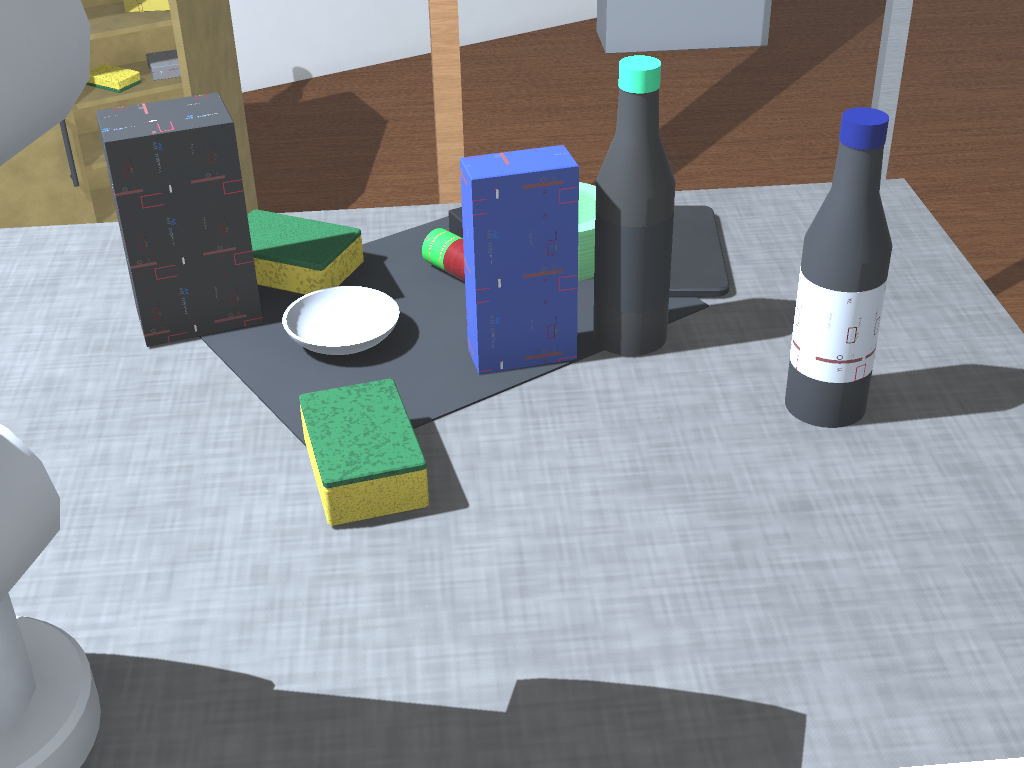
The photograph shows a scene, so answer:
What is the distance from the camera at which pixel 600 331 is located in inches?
41.53

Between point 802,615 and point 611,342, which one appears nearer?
point 802,615

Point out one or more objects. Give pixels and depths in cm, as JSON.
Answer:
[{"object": "box", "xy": [521, 257], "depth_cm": 98.4}, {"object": "bottle", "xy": [634, 220], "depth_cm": 98.4}]

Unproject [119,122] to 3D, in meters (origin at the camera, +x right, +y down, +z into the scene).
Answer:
(-0.298, -0.199, 1.003)

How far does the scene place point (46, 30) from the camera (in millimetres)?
506

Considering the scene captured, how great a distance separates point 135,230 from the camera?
1.019 metres

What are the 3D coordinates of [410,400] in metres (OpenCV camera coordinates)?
(-0.077, 0.013, 1.006)

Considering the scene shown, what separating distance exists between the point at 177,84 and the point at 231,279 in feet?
5.979

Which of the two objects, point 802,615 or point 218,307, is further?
point 218,307

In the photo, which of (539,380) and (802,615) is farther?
(539,380)

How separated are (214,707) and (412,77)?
3296mm

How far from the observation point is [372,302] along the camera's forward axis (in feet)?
3.611

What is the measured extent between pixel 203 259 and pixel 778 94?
2.926 meters

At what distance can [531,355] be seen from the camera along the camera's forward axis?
3.396 feet

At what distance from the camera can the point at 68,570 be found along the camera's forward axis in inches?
33.73

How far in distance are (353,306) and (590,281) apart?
208 millimetres

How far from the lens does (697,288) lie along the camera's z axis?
3.681ft

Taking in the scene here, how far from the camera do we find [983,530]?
873mm
